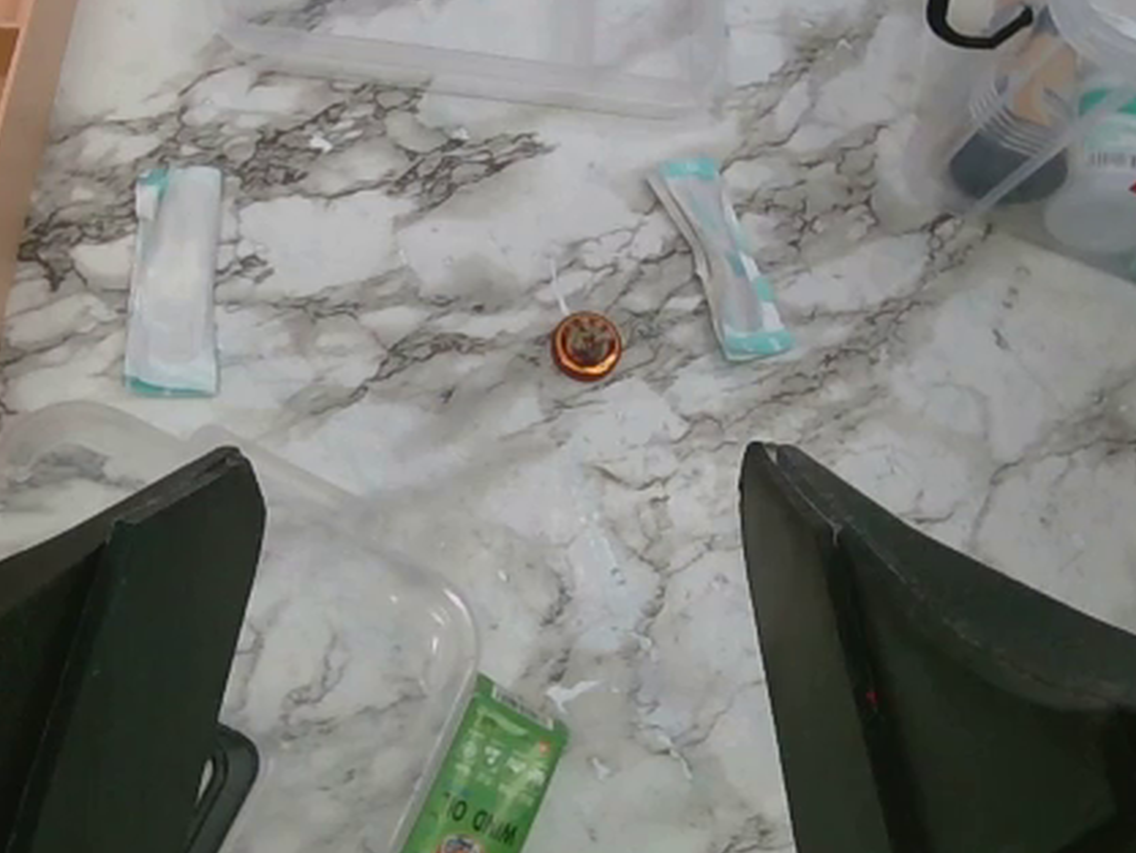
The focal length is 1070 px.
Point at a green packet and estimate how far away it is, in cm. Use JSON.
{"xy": [480, 805], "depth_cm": 31.9}
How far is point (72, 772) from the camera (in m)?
0.090
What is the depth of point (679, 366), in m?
0.407
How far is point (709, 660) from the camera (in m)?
0.368
